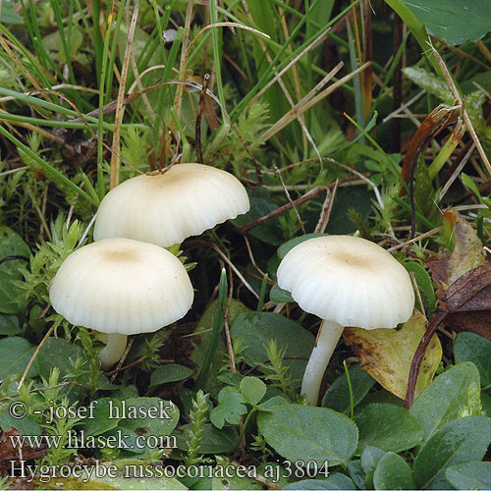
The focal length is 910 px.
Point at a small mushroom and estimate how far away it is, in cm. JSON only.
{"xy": [343, 293], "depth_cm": 16.6}
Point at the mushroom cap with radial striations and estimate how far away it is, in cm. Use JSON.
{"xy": [170, 205], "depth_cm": 18.5}
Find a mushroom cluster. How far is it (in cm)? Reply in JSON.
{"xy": [137, 252], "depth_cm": 17.5}
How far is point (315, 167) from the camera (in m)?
0.231
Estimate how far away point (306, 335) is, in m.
0.194
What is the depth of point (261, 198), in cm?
22.2
